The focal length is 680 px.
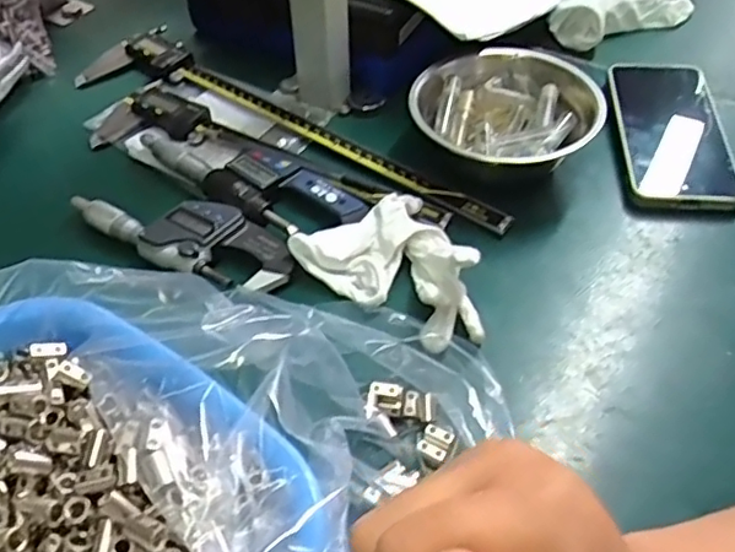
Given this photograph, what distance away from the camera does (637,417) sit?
356 mm

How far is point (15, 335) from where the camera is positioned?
319 millimetres

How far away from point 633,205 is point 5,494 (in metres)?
0.402

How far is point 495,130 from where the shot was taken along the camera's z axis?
0.477 m

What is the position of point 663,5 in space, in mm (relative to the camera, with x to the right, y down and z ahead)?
(280, -256, 645)

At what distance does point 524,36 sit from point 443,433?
432mm

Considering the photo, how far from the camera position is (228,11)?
607mm

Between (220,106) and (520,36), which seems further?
(520,36)

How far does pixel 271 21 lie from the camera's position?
23.20 inches

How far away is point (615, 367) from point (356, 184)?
0.676 feet

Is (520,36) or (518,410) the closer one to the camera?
(518,410)

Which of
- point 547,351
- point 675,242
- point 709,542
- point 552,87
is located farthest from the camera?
point 552,87

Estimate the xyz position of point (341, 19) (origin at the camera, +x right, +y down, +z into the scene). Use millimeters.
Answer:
(-19, -186, 496)

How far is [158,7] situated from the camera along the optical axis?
0.667 metres

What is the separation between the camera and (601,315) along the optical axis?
1.313 ft

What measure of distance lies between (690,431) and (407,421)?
0.481 ft

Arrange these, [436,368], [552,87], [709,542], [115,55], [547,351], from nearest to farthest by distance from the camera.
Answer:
[709,542], [436,368], [547,351], [552,87], [115,55]

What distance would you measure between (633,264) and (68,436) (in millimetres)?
334

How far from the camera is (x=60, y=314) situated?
0.316 metres

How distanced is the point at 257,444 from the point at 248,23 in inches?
17.55

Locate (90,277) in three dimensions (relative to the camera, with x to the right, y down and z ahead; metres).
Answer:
(-0.128, 0.001, 0.317)

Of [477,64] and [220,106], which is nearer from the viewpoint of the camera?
[477,64]

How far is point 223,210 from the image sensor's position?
1.437 feet
